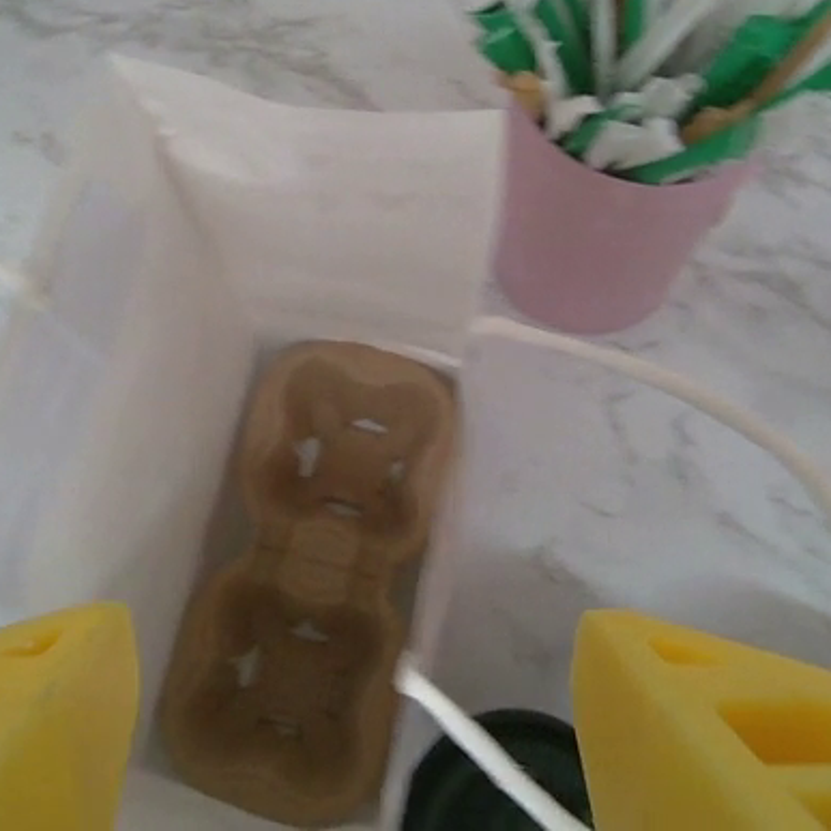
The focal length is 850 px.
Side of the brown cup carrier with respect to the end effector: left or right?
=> Pretty sure it's left.
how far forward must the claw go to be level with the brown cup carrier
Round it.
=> Around 23 centimeters forward.
